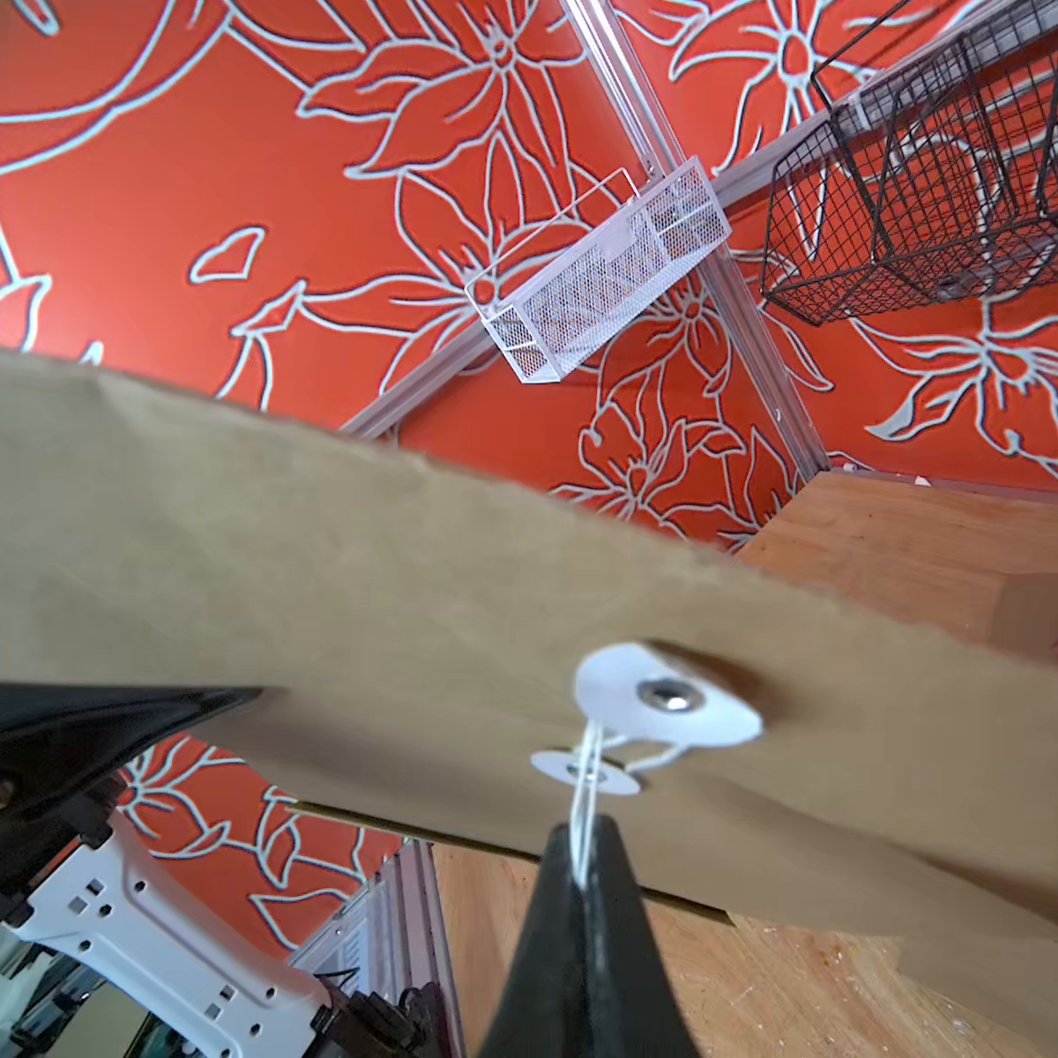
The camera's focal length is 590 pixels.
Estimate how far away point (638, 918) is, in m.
0.072
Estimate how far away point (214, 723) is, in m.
0.168
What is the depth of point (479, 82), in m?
0.665
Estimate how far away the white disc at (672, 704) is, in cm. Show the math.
Physical span ≈ 2.4 cm
Edge pixels: (578, 669), (755, 736)
Apparent span = √((755 − 578)² + (736 − 669)²) = 189 px
Distance from the camera = focal length × physical span / apparent span = 590 × 2.4 / 189 = 7.5 cm
